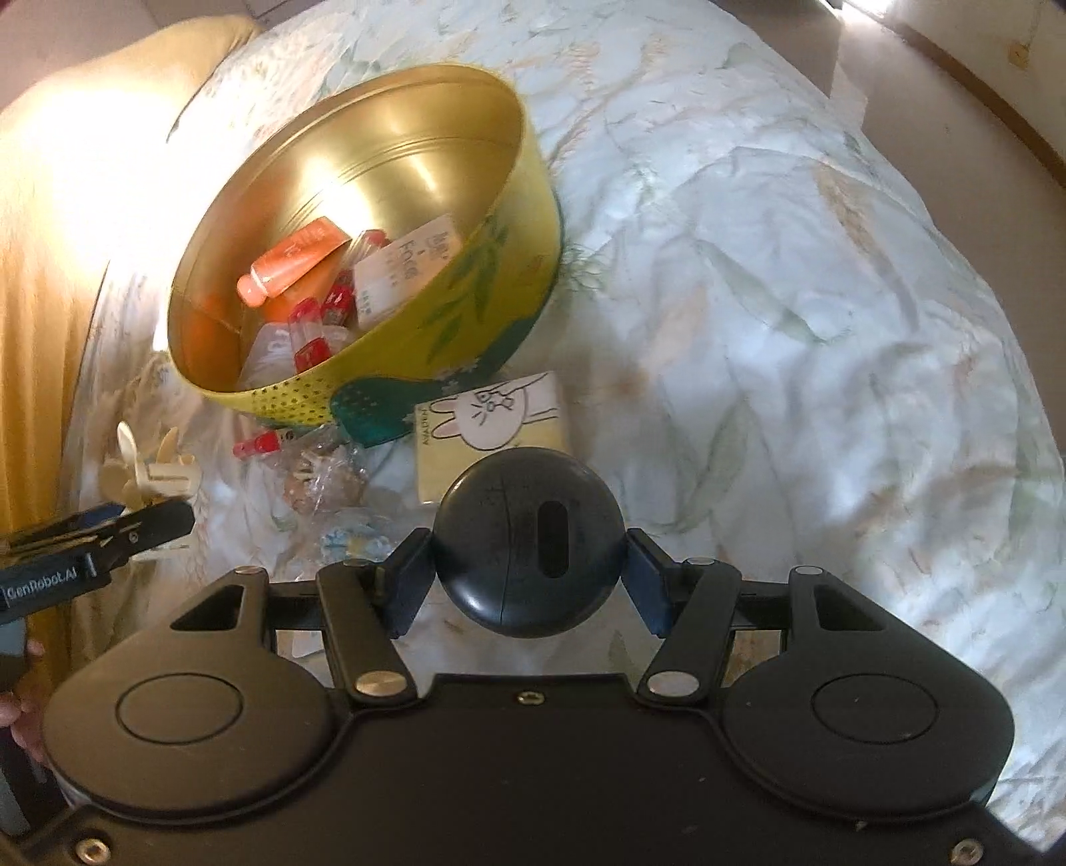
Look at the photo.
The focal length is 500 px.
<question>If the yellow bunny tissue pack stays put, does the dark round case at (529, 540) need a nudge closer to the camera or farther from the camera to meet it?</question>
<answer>farther</answer>
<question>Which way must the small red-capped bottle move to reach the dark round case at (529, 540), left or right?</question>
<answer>right</answer>
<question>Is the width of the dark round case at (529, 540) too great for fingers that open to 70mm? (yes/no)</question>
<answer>no</answer>
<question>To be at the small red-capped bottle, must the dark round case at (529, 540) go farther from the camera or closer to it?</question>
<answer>farther</answer>
